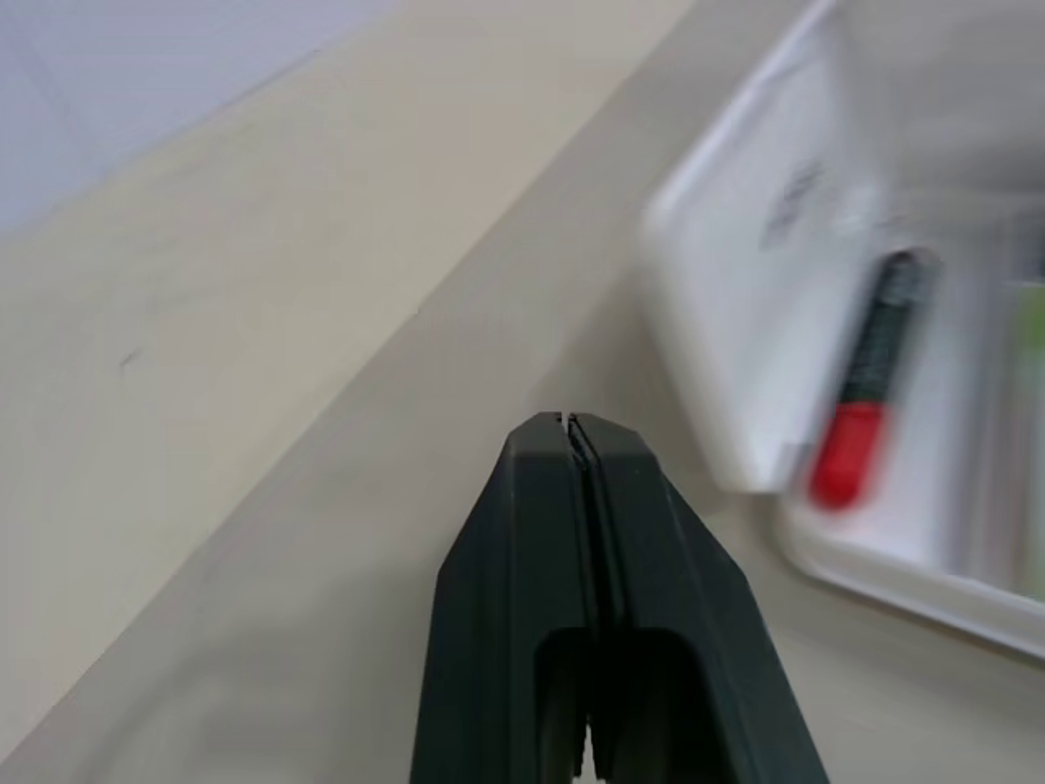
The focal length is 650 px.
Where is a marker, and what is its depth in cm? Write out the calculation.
Pixel: (843, 466)
Edges: (847, 372), (890, 386)
Size in the image = √((890 − 847)² + (386 − 372)²) = 45 px
True size ≈ 1.2 cm
Depth = focal length × true size / size in the image = 650 × 1.2 / 45 = 17.3 cm
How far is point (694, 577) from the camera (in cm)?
6.2
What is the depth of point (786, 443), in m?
0.174
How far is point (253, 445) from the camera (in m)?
0.232
